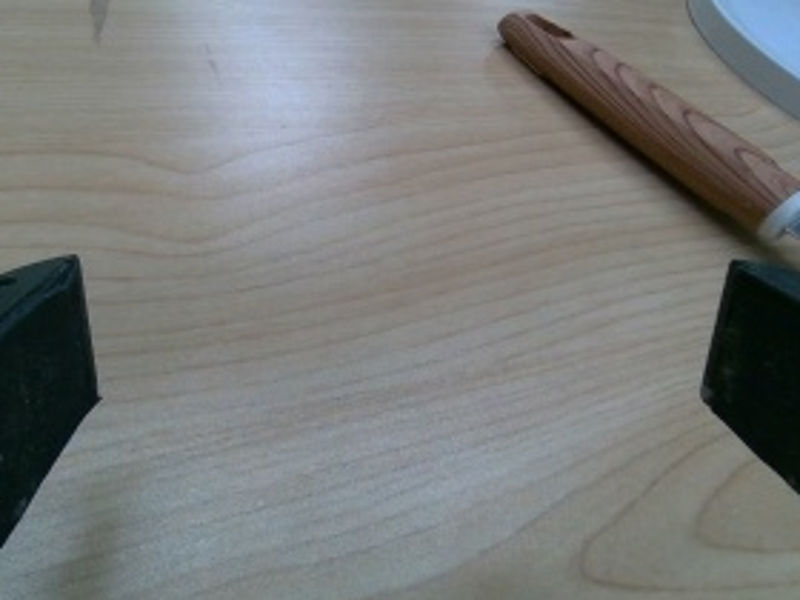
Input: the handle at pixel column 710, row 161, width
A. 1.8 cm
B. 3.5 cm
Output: A. 1.8 cm
